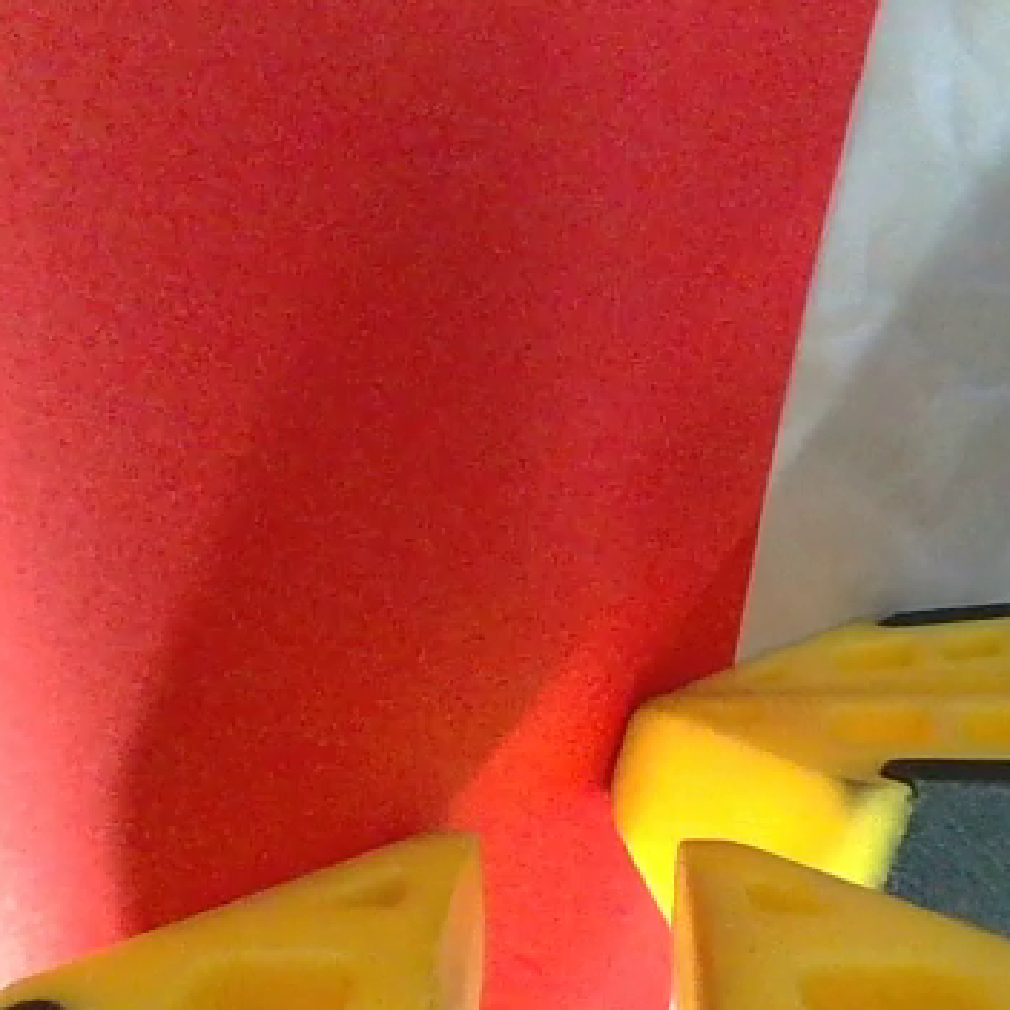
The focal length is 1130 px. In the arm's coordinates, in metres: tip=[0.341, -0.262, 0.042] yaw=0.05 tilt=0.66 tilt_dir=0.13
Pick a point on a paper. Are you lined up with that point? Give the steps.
Paper: pixel (334, 299)
Where the gripper would land, going straight down: (424, 744)
Error right in the image ≈ -0.007 m
Error up in the image ≈ 0.045 m
Image right, in the arm's axes = (cos(yaw), sin(yaw)) = (cos(0.05), sin(0.05)) = (0.999, 0.050)
Image up, in the arm's axes = (-sin(yaw), cos(yaw)) = (-0.050, 0.999)
Move = error right * image right + error up * image up = -0.007 * (0.999, 0.050) + 0.045 * (-0.050, 0.999) = (-0.009, 0.045) m
New position = tip + move = (0.341, -0.262) + (-0.009, 0.045) = (0.332, -0.217) m
Distance to move = sqrt((-0.009)^2 + 0.045^2) = 0.046 m
Lined up (within 0.02 m)? 0.046 >= 0.02, so no
